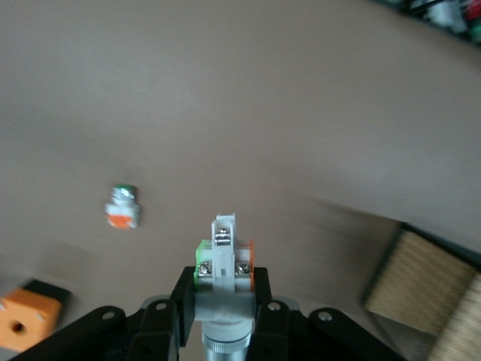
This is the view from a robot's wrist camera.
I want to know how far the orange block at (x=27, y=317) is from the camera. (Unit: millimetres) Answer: about 435 mm
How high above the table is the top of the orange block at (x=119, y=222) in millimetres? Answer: about 29 mm
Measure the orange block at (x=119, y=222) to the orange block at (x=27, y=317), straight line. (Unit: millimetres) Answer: about 197 mm
